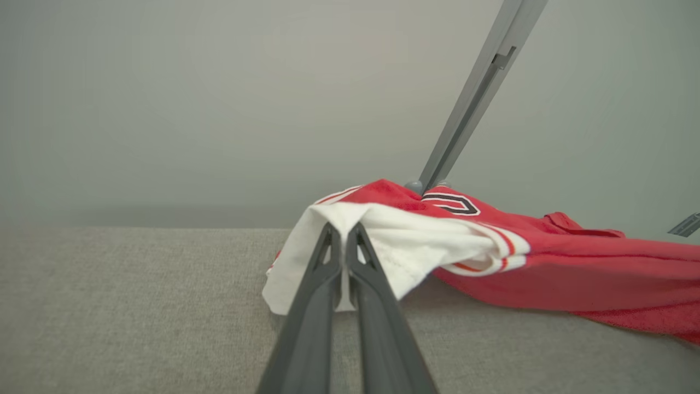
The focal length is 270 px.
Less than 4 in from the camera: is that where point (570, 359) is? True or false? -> False.
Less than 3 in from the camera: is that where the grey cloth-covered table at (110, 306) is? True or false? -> False.
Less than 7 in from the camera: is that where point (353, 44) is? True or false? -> False.
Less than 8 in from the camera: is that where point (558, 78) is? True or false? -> False.
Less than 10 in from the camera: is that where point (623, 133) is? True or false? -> False.
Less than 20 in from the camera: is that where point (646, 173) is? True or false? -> False.
